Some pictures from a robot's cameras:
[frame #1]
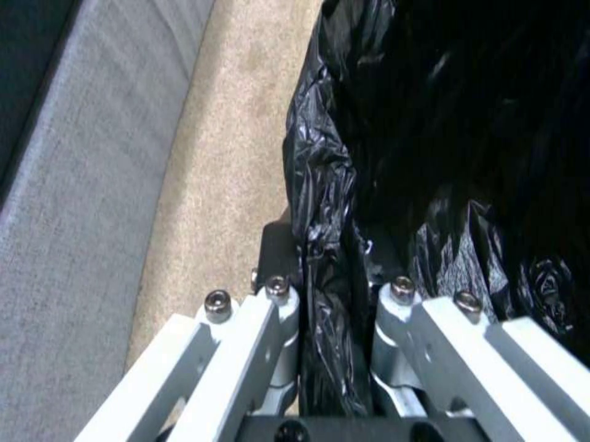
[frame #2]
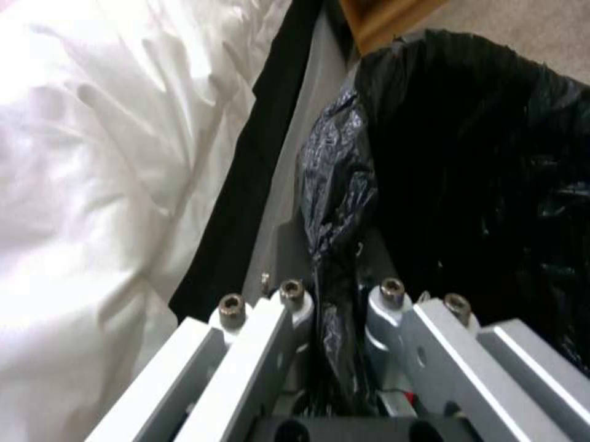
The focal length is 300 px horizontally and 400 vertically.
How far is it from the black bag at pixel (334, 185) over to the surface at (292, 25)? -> 0.852 meters
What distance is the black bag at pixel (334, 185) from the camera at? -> 0.111 meters
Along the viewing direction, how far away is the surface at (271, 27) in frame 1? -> 0.501 meters
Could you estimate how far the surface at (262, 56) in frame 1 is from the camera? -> 0.491 meters
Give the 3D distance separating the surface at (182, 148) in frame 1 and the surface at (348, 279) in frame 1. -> 0.429 meters
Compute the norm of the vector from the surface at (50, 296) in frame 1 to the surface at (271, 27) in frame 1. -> 0.417 meters
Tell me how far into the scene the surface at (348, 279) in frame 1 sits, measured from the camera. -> 0.106 meters
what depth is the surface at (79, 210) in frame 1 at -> 0.312 meters
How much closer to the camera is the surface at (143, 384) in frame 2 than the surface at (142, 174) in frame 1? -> 0.332 meters
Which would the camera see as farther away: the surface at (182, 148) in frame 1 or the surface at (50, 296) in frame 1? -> The surface at (182, 148) in frame 1
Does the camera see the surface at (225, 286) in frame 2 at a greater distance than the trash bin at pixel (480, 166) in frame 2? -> Yep
